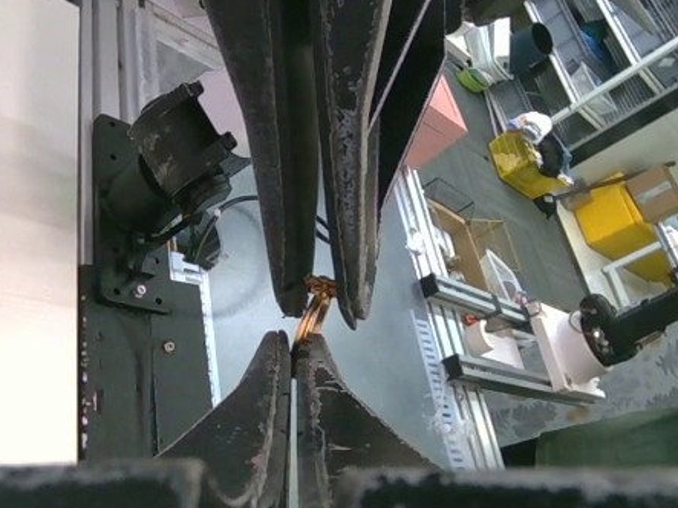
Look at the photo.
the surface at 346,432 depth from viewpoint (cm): 8.8
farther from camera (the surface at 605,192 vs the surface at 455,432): surface at 605,192
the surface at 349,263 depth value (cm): 13.2
